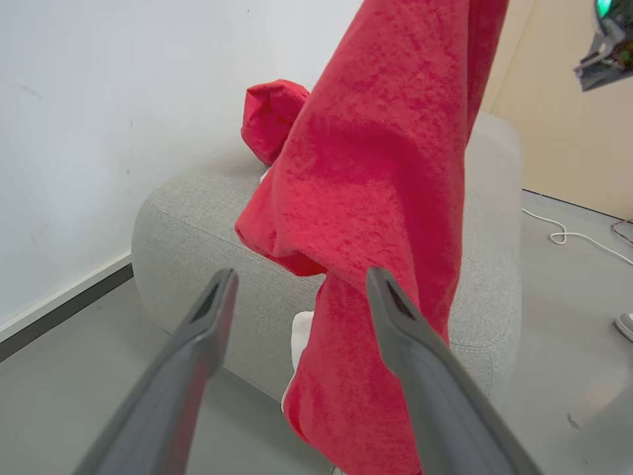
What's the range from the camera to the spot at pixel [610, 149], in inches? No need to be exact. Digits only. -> 53
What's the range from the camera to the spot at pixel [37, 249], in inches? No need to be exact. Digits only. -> 21
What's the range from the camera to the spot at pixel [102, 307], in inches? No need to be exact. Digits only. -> 27
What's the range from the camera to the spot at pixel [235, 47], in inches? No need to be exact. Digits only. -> 32
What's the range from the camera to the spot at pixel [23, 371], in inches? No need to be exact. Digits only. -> 21
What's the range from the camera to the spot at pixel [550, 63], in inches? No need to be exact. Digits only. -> 51
